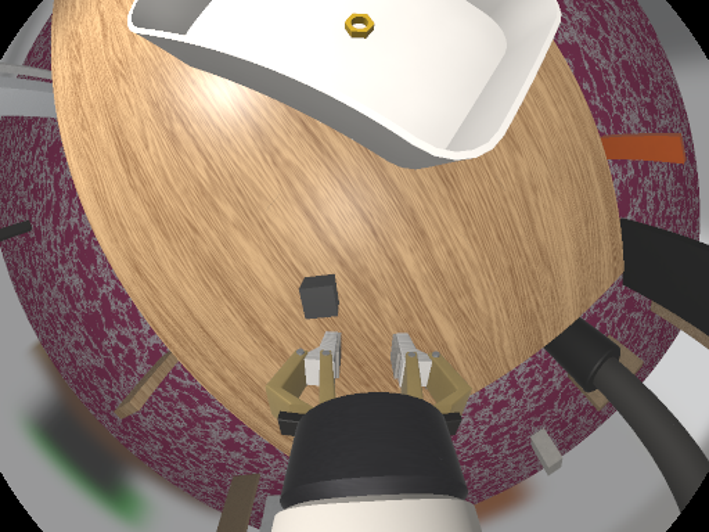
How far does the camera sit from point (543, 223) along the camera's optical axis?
187 mm

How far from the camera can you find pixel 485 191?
0.18 m

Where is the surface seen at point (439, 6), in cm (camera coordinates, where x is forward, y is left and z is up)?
(12.5, -7.2, 21.8)

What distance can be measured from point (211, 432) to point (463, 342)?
2.34 meters

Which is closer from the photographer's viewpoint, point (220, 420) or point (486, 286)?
point (486, 286)

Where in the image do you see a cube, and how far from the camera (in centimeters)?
[319, 297], 17.7 centimeters

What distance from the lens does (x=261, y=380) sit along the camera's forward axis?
0.23 metres

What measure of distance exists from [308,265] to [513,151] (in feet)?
0.64

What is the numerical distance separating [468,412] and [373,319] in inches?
73.34

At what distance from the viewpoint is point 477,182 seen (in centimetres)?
17.7

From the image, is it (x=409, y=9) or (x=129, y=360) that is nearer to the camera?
(x=409, y=9)

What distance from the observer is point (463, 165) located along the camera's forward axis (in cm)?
17.3

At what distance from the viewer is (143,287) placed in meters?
0.20

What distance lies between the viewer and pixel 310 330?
0.699 feet

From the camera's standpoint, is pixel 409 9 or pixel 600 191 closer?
pixel 409 9

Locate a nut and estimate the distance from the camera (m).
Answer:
[359, 20], 0.129 m

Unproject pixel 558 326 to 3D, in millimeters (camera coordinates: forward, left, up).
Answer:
(223, -236, -70)

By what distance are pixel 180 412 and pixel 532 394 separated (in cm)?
289.9

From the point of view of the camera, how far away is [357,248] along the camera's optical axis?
0.630 ft
